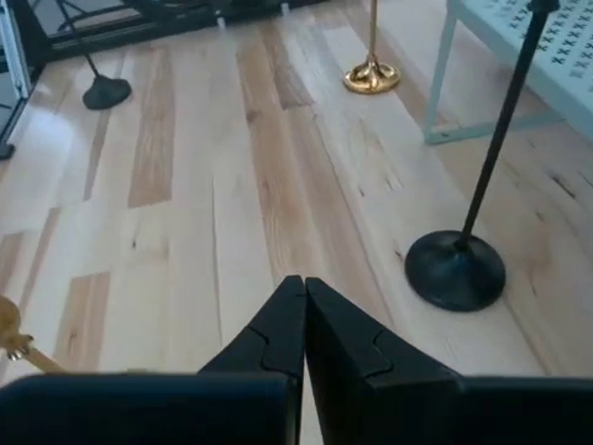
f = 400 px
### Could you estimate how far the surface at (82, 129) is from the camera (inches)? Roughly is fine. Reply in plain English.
Along the camera's viewing axis, the surface at (82, 129) is 19 inches out.

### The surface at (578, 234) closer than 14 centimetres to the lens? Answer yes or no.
No

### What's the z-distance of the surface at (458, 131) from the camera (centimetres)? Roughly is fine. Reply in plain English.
From where the picture was taken, the surface at (458, 131) is about 40 centimetres away.

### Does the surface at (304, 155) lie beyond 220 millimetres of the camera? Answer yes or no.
Yes

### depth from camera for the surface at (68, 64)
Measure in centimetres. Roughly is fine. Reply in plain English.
Measured from the camera, the surface at (68, 64) is 61 centimetres away.

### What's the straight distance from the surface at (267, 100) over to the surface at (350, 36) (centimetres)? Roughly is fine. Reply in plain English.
As the crow flies, the surface at (267, 100) to the surface at (350, 36) is 18 centimetres.

